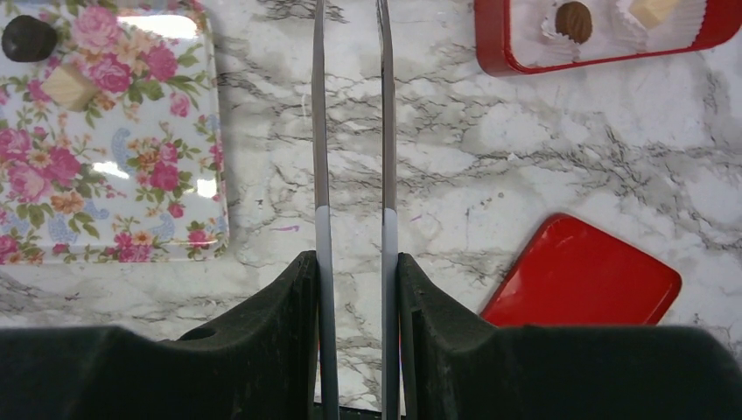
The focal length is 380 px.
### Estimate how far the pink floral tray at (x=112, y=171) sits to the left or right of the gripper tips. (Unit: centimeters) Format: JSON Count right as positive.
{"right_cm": -21.4}

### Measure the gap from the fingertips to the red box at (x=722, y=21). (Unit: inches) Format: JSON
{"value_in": 13.8}

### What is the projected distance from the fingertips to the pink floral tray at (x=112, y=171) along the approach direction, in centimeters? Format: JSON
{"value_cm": 14.9}

